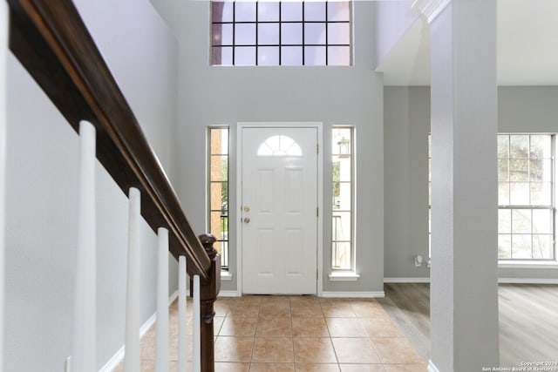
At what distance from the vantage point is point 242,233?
12.2ft

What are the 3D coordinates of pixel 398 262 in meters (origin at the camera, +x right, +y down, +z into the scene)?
(1.56, 1.00, 4.14)

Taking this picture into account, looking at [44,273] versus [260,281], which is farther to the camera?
[260,281]

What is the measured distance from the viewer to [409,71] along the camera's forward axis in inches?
142

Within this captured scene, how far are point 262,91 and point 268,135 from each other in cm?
52

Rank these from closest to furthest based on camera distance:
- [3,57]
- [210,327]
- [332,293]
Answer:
[3,57] < [210,327] < [332,293]

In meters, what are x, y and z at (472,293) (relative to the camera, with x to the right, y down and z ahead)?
(1.14, 0.63, 1.89)

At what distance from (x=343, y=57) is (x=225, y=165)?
75.7 inches

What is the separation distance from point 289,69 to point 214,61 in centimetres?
92

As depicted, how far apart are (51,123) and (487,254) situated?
2.57m

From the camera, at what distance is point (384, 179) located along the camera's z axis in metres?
4.08

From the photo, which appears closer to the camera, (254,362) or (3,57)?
(3,57)

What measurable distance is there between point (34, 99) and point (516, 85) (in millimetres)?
5099

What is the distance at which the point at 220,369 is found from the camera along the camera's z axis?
88.8 inches

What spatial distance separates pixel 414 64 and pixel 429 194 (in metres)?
1.64

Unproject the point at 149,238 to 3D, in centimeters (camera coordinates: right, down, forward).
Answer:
(-115, 46, 283)

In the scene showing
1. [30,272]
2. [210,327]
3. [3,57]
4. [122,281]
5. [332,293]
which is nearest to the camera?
[3,57]

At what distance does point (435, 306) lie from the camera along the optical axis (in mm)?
2137

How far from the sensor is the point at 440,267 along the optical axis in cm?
206

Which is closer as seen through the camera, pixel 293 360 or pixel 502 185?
pixel 293 360

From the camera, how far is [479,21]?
1.89 meters

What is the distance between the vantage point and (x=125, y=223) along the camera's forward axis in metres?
2.45

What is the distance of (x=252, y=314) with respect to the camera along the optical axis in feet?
10.5
